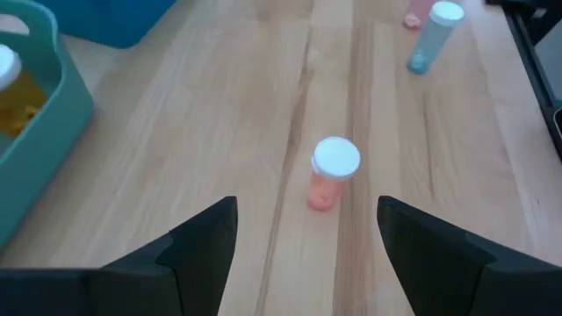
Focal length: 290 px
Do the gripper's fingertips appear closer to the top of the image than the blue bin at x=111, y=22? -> No.
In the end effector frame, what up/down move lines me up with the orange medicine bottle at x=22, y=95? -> Move 3.2 centimeters up.
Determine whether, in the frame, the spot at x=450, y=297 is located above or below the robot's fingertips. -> In the frame, the spot at x=450, y=297 is below the robot's fingertips.
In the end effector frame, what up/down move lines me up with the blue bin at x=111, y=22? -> Move 8.7 centimeters up.
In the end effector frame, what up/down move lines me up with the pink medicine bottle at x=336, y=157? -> Move 0.2 centimeters up.
